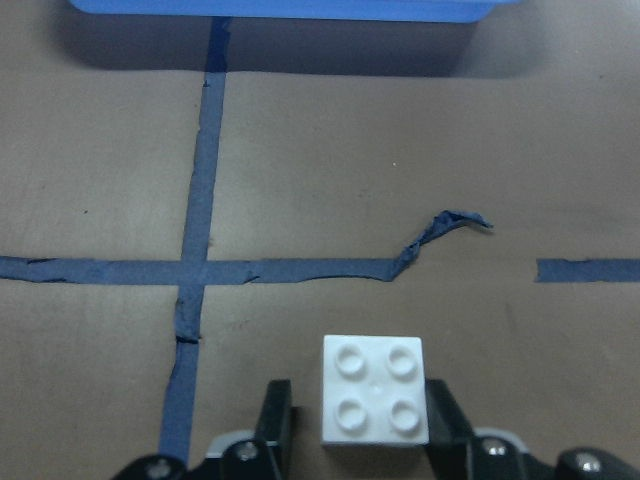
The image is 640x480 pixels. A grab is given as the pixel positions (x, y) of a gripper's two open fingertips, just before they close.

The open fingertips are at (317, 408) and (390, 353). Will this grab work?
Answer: No

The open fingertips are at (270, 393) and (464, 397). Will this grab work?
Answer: Yes

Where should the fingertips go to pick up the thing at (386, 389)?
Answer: [[289, 393], [445, 396]]

